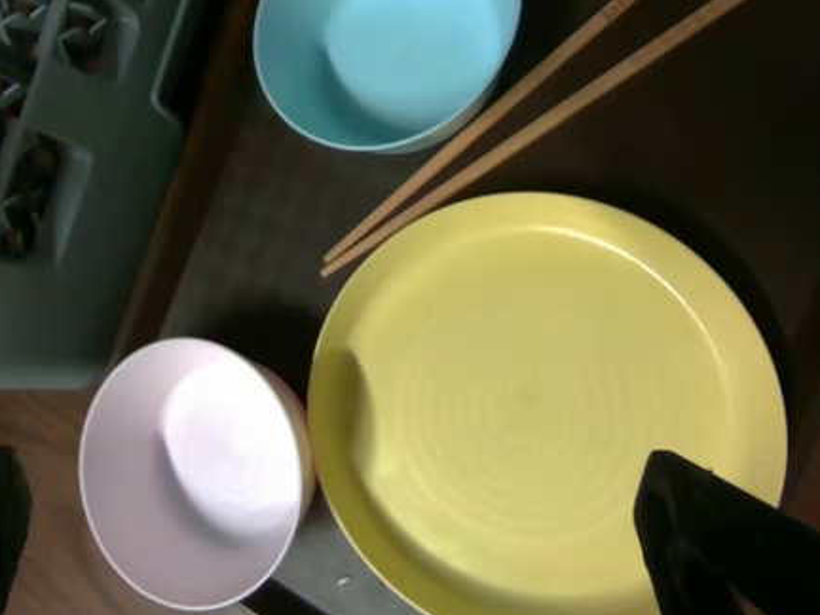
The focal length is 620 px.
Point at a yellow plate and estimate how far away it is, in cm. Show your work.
Position in the image: (543, 350)
Opposite edges: (310, 408), (782, 408)
Span in the image = 782 - 310 = 472 px
Physical span ≈ 18.6 cm
Depth = focal length × physical span / span in the image = 620 × 18.6 / 472 = 24.4 cm
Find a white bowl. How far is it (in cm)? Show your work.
Position in the image: (198, 462)
Opposite edges: (85, 421), (294, 526)
Span in the image = √((294 - 85)² + (526 - 421)²) = 234 px
Physical span ≈ 11.3 cm
Depth = focal length × physical span / span in the image = 620 × 11.3 / 234 = 29.9 cm
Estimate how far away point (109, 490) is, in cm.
30.4
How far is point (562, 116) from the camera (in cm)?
27.6
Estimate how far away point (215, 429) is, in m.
0.322
